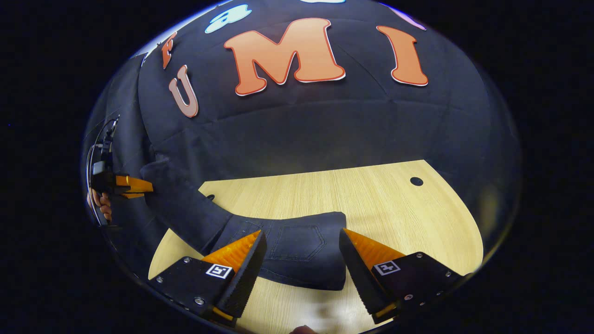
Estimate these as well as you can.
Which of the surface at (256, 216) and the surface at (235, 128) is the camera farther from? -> surface at (235, 128)
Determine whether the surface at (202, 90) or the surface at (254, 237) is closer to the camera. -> surface at (254, 237)
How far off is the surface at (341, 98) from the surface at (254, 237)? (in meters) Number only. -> 0.470
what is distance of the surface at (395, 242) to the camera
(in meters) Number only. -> 0.268
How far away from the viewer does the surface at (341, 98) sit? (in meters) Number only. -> 0.405
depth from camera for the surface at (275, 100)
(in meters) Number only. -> 0.447
